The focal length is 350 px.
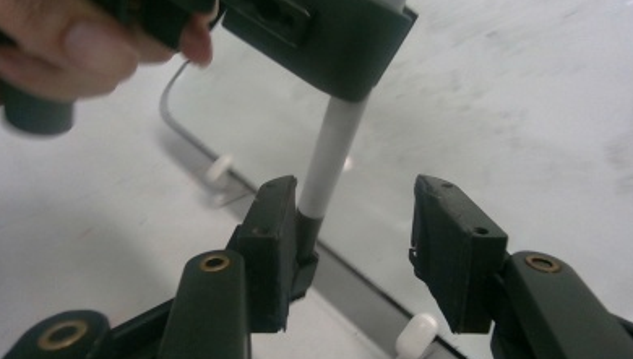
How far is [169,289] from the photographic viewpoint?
210 millimetres

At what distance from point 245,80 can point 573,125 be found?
0.220 m

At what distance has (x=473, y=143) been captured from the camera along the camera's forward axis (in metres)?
0.187

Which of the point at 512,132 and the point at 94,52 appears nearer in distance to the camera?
the point at 94,52

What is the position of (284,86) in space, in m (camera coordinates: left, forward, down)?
(0.023, 0.261, -0.068)

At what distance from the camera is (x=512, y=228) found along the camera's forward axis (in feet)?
0.539

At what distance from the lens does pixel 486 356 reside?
150 millimetres

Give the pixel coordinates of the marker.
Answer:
(330, 153)

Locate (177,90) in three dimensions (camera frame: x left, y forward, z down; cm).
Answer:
(12.3, 31.5, -7.9)

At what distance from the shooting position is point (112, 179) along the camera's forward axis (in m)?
0.286

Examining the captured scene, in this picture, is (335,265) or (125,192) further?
(125,192)

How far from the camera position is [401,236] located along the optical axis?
0.608 feet

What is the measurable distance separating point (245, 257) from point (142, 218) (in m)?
0.213

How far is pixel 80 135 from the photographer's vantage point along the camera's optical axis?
1.081ft

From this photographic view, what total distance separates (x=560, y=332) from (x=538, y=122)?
15.5 cm

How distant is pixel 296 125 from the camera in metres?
0.243

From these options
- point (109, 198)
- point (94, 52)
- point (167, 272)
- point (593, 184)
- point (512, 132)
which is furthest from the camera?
point (109, 198)

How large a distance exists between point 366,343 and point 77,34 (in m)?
0.184
